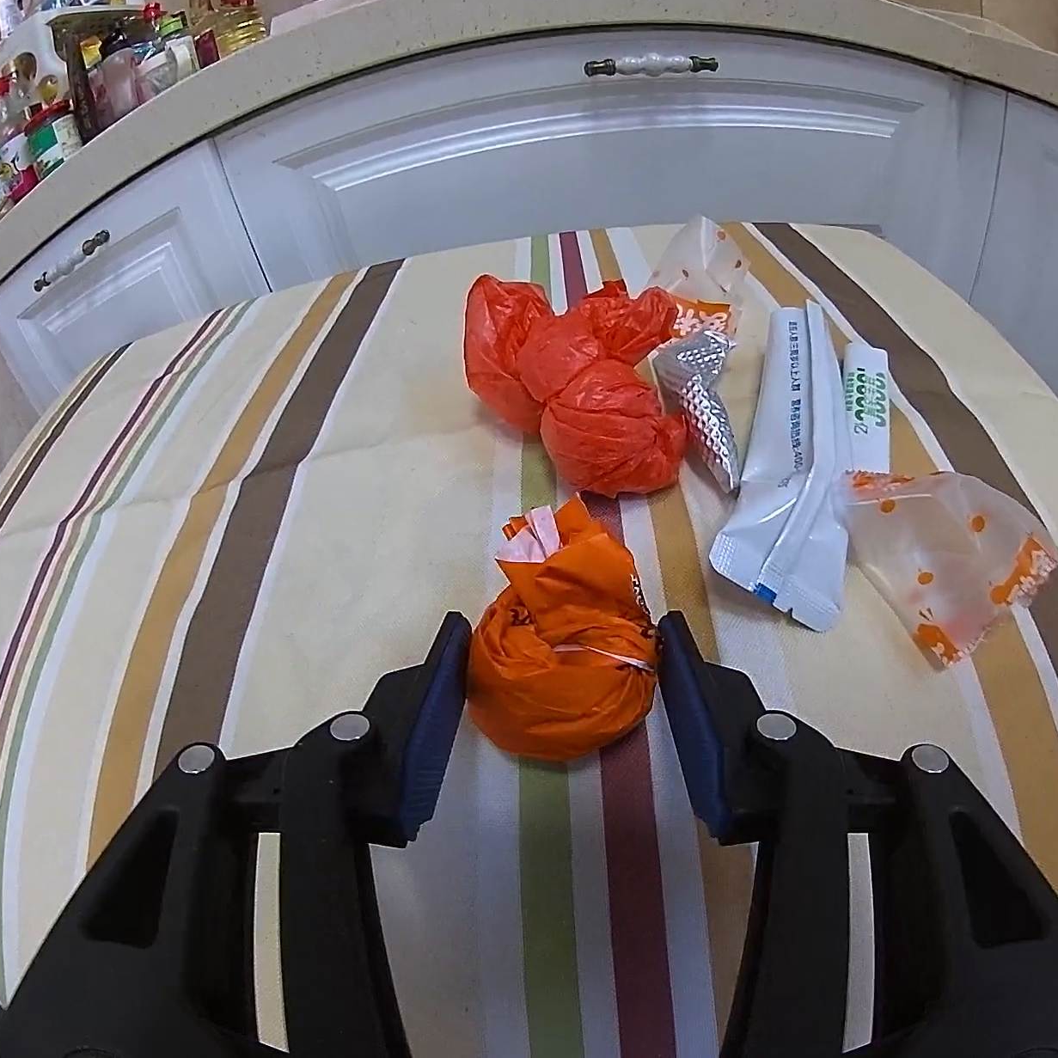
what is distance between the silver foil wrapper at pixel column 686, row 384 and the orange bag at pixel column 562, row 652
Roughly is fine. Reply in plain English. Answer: approx 11 cm
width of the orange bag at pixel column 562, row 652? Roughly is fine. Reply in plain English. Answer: About 4 cm, judging by the image.
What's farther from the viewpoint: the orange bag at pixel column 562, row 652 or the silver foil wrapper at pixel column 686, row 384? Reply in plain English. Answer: It would be the silver foil wrapper.
